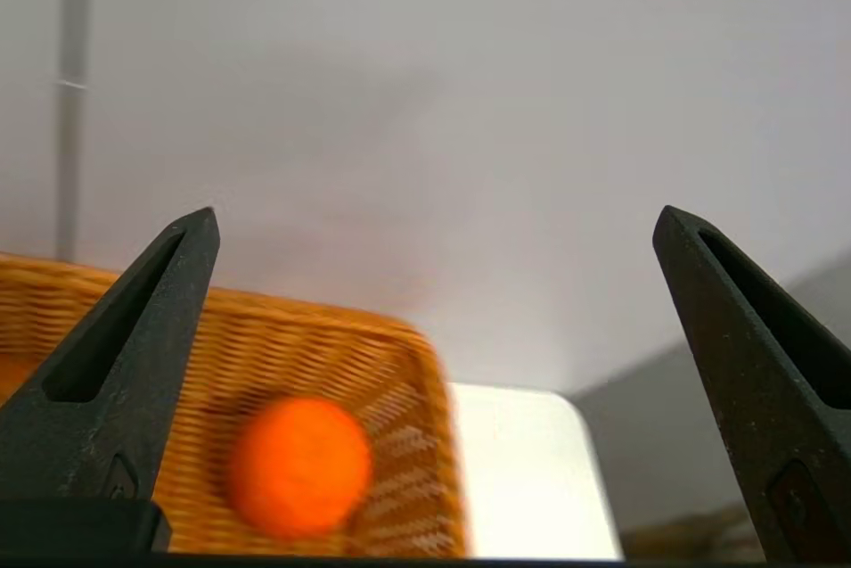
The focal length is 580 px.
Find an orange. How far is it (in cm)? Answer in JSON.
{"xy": [302, 457], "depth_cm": 28.7}
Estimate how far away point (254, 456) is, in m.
0.288
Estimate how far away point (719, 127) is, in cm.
25.9
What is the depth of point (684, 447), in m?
0.704
